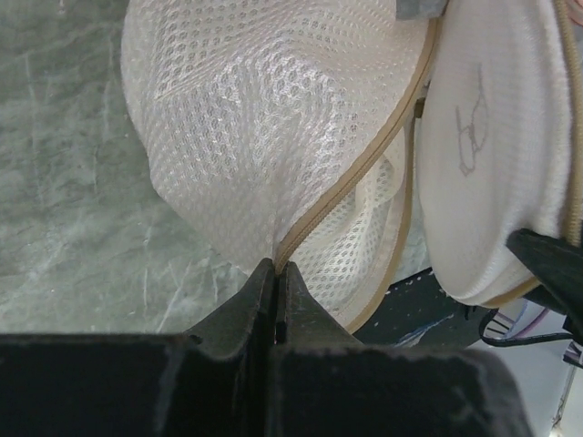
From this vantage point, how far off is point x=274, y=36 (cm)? Depth: 13.5 cm.
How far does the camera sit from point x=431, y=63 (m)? The camera is 0.153 m from point x=431, y=63.
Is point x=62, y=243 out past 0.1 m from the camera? Yep.
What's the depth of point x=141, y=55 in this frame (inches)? It's 6.2 in away.
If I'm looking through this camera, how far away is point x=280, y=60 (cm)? 13.3 cm.
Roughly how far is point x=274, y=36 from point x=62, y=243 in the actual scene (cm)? 13.9 cm or so.
